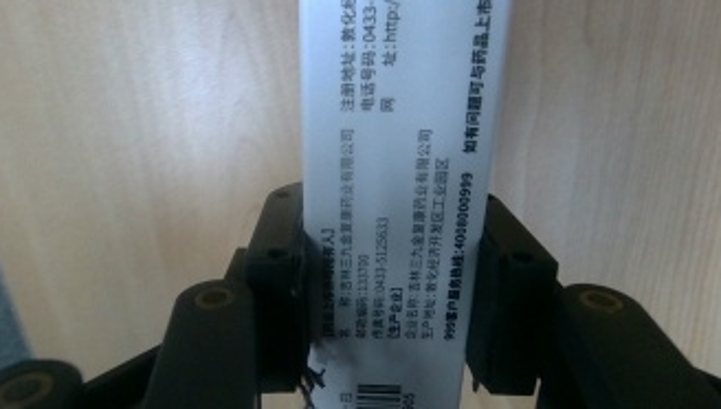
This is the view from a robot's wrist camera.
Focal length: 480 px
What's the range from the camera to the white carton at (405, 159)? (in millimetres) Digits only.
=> 76
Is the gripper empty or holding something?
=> Holding something
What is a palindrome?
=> A palindrome is a word or phrase that reads the same forwards and backwards, such as "level".
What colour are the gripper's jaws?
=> Black
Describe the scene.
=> A two-fingered gripper holds a pale box printed with Chinese text, with part of a barcode showing near the bottom. Behind it is a light wood-grain surface, with a small bluish-grey patch at the left edge.
